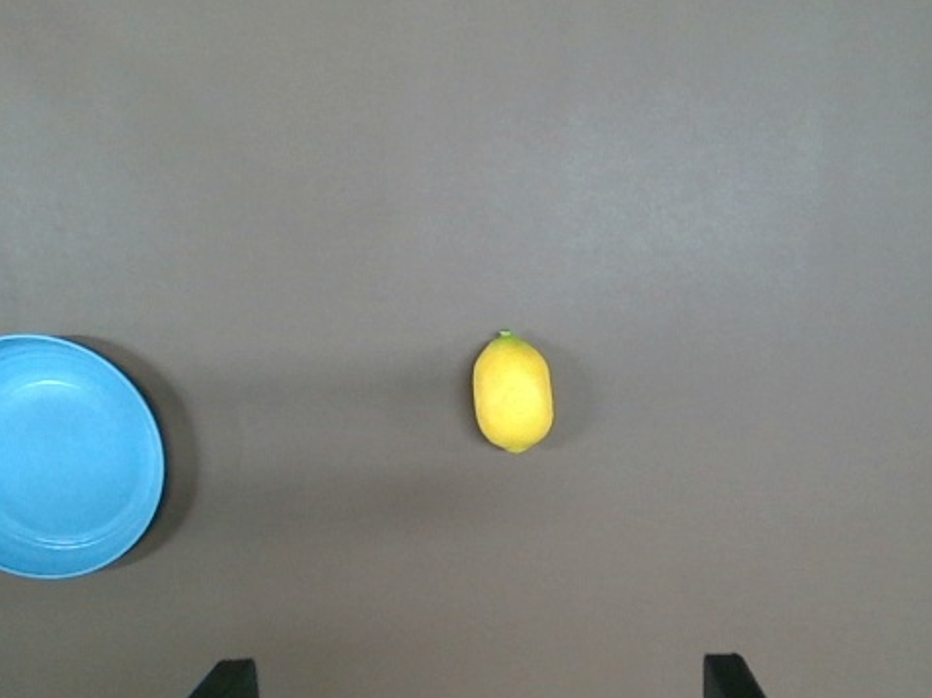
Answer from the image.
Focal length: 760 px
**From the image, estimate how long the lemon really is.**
About 9.1 centimetres.

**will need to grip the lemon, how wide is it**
Somewhere near 5.6 centimetres.

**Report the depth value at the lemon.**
I'd estimate 55.1 centimetres.

